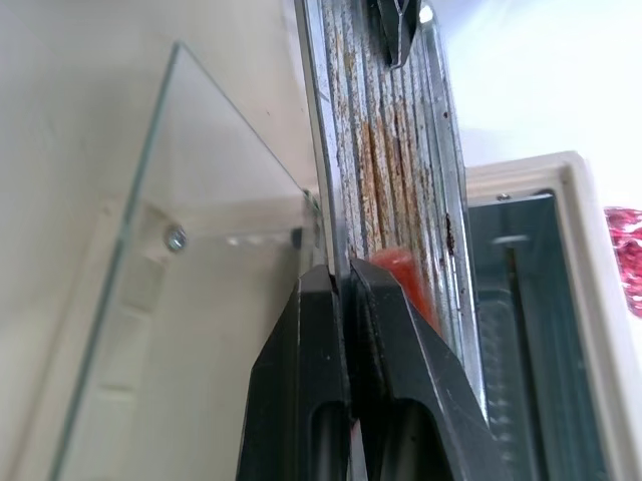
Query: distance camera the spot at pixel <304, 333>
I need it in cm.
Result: 6.7 cm.
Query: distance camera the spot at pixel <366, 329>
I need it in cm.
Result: 7.0 cm.
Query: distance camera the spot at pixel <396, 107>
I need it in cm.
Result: 14.1 cm.
